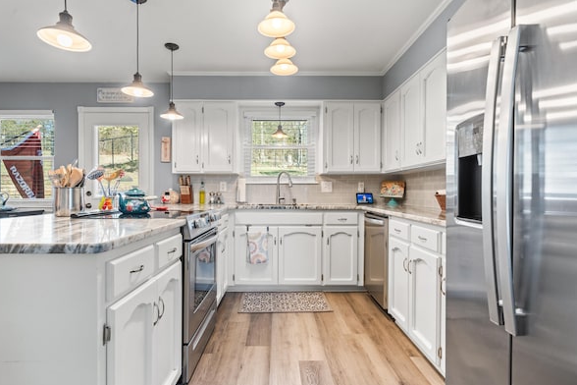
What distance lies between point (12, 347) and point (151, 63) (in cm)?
326

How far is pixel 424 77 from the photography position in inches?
99.5

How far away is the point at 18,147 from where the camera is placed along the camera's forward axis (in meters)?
4.06

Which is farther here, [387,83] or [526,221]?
[387,83]

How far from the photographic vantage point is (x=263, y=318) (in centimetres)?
260

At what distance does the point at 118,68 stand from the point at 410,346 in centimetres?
410

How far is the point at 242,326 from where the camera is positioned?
2450mm

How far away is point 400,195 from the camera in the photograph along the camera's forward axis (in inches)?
136

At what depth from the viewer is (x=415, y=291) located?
2.10 meters

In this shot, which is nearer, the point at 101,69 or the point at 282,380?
the point at 282,380

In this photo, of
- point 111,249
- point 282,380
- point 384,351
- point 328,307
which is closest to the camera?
point 111,249

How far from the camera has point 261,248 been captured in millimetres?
3206

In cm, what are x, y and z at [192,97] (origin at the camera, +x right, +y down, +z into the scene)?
(-114, -112, 361)

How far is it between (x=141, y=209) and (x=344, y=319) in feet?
6.06

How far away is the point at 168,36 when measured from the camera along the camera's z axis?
9.28 feet

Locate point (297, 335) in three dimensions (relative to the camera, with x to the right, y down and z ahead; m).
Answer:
(0.07, 1.08, 2.30)

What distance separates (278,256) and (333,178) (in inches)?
49.8

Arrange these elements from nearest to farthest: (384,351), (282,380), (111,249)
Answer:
1. (111,249)
2. (282,380)
3. (384,351)

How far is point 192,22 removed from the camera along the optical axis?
8.48 ft

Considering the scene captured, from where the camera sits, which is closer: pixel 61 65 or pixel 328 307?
pixel 328 307

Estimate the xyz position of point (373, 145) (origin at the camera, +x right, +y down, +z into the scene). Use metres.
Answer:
(0.99, -0.54, 3.57)

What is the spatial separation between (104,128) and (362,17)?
137 inches

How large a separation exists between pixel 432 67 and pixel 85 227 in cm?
253
